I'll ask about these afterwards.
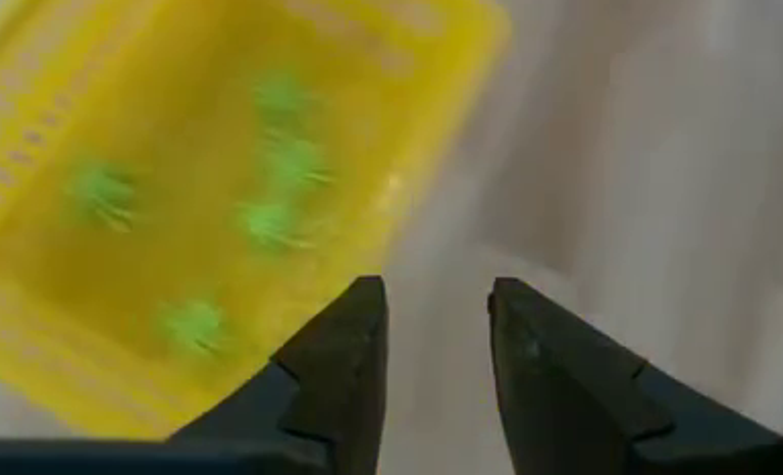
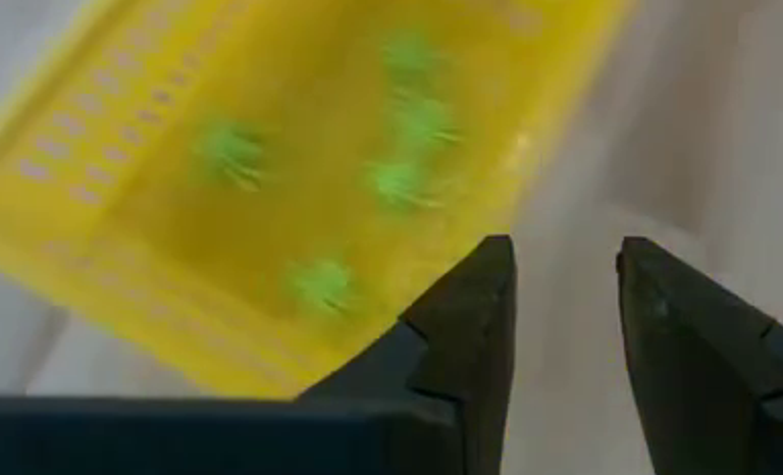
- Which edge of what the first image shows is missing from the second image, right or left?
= right
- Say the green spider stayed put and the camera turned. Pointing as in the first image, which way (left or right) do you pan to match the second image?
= left
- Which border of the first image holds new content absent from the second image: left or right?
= right
